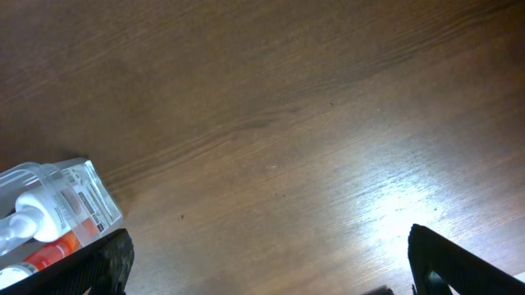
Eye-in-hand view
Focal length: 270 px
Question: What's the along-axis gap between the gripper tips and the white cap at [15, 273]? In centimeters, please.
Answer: ~11.0 cm.

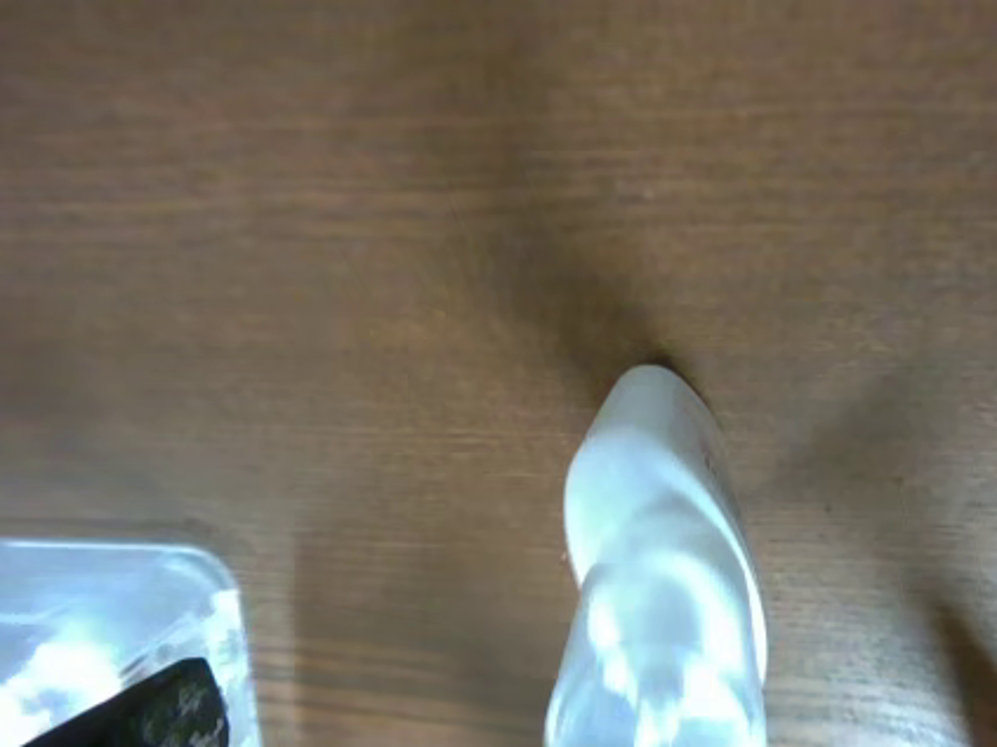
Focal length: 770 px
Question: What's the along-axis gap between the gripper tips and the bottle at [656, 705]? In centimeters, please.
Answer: ~1.9 cm.

